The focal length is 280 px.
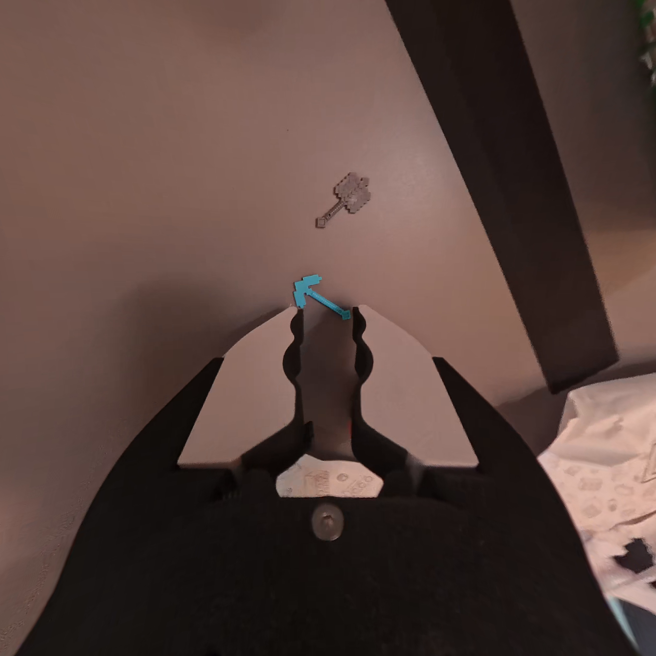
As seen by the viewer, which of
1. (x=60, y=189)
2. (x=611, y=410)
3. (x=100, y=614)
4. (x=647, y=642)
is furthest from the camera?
(x=647, y=642)

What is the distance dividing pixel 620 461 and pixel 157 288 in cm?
25.4

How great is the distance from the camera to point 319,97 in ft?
0.409

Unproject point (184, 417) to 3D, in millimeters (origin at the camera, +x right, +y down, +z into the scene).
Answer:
(-38, 24, 73)

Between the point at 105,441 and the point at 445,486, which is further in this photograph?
the point at 105,441

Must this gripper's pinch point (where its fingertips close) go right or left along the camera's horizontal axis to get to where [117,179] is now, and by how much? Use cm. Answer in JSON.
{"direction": "left", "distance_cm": 9.7}

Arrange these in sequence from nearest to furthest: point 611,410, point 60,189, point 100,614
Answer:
point 100,614
point 60,189
point 611,410

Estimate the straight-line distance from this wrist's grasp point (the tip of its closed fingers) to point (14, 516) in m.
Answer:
0.232

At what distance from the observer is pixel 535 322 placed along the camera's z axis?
16.8 centimetres

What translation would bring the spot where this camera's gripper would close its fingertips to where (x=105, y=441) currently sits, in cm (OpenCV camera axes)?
(-13.2, 7.5, 1.8)

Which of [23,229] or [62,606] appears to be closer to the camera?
[62,606]

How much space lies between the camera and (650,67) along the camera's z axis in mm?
128

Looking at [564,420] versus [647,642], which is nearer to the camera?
[564,420]

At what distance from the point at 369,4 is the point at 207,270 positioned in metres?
0.136

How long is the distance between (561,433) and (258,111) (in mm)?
221

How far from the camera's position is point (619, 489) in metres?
0.212

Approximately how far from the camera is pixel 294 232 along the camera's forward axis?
140 mm

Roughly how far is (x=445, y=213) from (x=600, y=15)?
0.344ft

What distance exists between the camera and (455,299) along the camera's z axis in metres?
0.159

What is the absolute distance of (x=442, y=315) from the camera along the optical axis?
161mm

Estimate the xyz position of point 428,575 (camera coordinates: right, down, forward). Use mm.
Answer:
(16, 39, 43)

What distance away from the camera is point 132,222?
5.20 inches

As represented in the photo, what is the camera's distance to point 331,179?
13.5cm

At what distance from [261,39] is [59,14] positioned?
7.8 centimetres

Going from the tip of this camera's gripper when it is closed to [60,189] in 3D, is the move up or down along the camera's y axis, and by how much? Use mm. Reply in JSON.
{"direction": "up", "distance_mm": 54}

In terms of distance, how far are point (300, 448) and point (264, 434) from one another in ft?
0.055

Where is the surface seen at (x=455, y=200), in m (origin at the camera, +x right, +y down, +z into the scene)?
(0.066, -0.066, 0.143)
